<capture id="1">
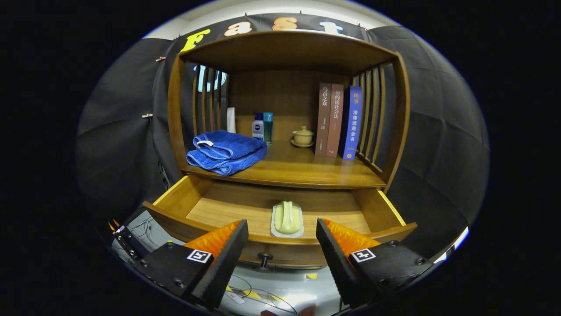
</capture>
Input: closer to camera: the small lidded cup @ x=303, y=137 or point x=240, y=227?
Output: point x=240, y=227
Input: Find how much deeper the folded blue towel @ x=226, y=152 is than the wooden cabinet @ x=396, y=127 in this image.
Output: 3.9 inches
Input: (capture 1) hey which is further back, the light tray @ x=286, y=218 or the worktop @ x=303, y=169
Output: the worktop
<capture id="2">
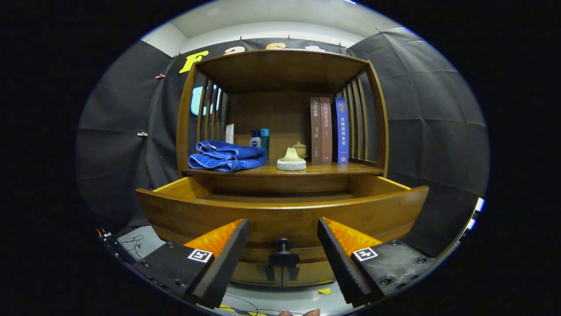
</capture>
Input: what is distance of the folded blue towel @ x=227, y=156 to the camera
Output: 13.1 inches
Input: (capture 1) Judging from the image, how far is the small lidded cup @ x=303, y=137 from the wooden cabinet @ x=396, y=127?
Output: 12.5 inches
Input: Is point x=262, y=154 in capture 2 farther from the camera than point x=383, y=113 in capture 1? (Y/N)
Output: Y
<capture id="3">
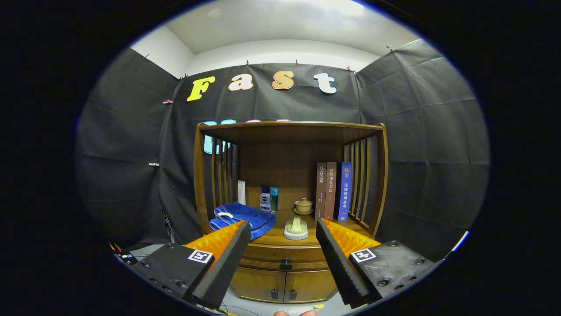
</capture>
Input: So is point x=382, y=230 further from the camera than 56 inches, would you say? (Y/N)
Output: N
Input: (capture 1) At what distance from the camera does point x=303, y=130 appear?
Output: 19.8 inches
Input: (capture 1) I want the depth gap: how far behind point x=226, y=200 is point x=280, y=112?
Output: 6.9 inches
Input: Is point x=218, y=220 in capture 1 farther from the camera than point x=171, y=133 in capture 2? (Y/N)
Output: N
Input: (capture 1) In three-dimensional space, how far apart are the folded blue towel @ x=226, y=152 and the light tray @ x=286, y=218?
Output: 8.8 inches
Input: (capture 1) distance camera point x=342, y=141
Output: 16.7 inches
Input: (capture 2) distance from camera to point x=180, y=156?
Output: 11.7 inches
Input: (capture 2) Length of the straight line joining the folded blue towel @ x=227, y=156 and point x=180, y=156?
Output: 5.1 inches
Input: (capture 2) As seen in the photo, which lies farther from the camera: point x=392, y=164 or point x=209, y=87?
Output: point x=392, y=164
